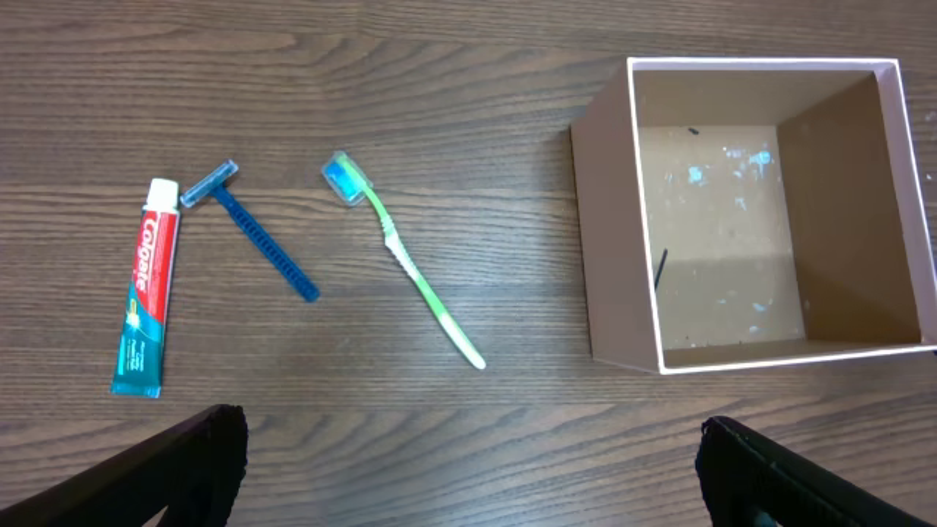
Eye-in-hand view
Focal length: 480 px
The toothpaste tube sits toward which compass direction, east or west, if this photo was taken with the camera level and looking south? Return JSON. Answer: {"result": "east"}
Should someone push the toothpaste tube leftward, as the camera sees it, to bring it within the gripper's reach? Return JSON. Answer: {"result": "no"}
